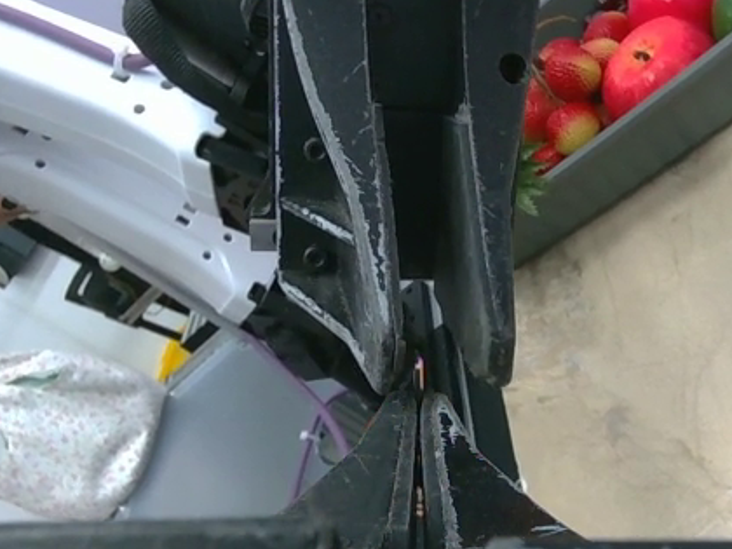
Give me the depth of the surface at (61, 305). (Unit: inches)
approximately 122.0 inches
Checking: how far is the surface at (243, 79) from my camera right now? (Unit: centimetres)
approximately 26.9 centimetres
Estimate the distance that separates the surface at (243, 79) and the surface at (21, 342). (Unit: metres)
approximately 2.969 metres
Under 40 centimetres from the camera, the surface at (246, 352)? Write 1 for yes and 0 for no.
0
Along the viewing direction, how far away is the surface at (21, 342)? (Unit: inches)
approximately 113.8 inches
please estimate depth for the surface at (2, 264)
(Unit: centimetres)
approximately 308.8 centimetres
